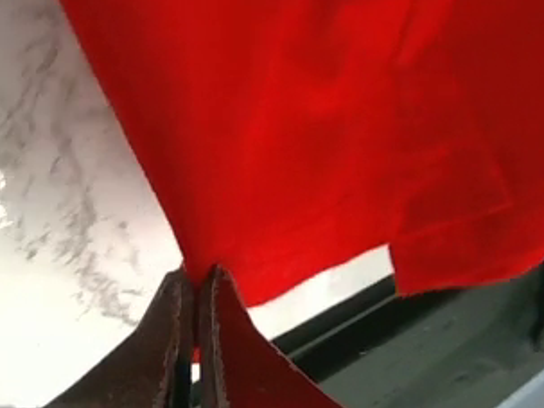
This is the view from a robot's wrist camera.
<question>closer to camera: the spot at (340, 349) or the red cloth near (376, 13)?</question>
<answer>The red cloth near (376, 13) is closer to the camera.</answer>
<question>closer to camera: the spot at (512, 42) or the spot at (56, 191)?</question>
<answer>The spot at (56, 191) is closer to the camera.</answer>
<question>closer to camera: the spot at (464, 218) or the spot at (20, 144)?</question>
<answer>The spot at (20, 144) is closer to the camera.</answer>
<question>At what distance from the camera does the spot at (128, 9) appear? Roughly is fine.</question>
<answer>Maybe 179 millimetres.</answer>
<question>Quick check: how far is the spot at (512, 42) from the spot at (464, 218)? Roughly is fine.</question>
<answer>~62 millimetres</answer>
